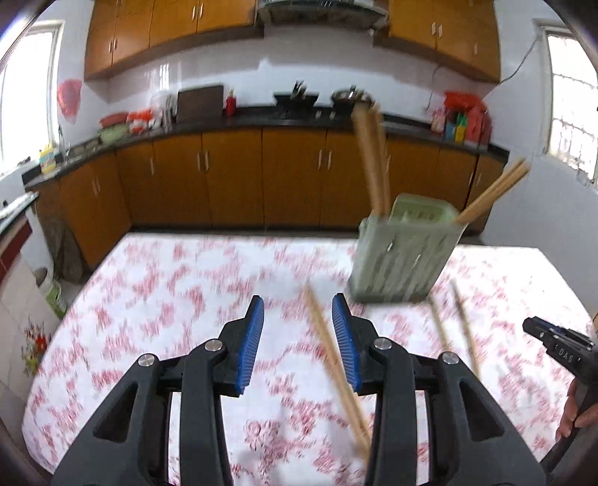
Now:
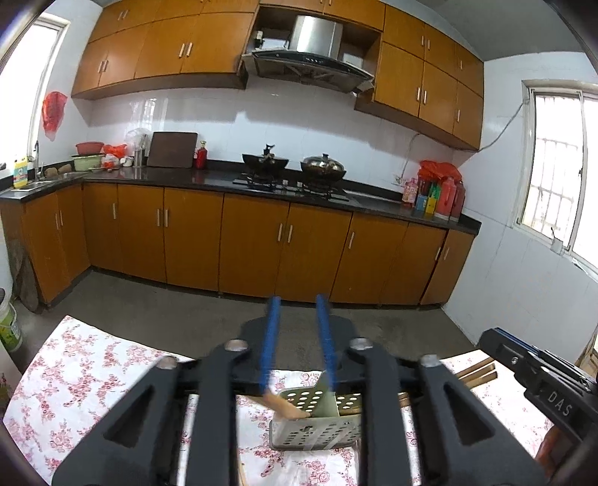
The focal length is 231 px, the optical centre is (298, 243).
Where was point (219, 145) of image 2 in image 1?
[246, 92]
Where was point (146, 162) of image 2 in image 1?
[175, 120]
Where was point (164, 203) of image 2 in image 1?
[203, 148]
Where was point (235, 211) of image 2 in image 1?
[274, 144]
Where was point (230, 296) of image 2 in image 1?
[275, 229]
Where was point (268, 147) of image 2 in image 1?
[297, 84]
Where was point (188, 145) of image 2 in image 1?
[215, 96]
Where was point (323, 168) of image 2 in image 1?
[352, 98]
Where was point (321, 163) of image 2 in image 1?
[350, 94]
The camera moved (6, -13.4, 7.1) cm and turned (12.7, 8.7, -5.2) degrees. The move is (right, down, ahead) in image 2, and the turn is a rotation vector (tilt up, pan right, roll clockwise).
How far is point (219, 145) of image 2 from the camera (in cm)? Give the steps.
In image 1: (246, 92)
Lens distortion: too large to triangulate
Estimated depth: about 163.9 cm
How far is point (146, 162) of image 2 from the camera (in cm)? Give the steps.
In image 1: (175, 120)
Lens distortion: too large to triangulate
Estimated depth: about 155.2 cm
